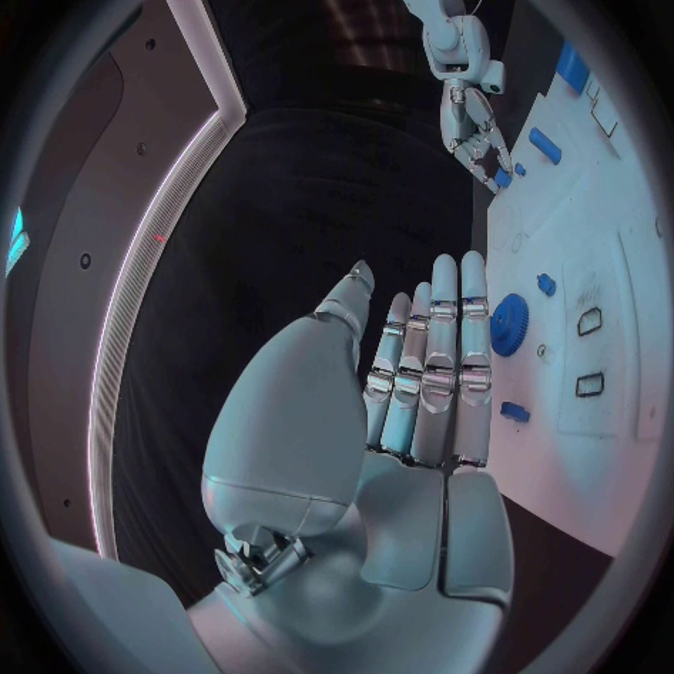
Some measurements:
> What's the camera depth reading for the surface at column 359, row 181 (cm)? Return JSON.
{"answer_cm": 70.2}
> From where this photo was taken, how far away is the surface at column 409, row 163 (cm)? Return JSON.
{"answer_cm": 68.4}
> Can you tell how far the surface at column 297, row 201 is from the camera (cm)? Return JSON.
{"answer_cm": 73.0}
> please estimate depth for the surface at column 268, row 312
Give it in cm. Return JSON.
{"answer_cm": 64.3}
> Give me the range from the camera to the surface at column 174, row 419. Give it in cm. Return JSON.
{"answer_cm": 61.1}
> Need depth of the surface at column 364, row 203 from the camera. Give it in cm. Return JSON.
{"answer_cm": 67.7}
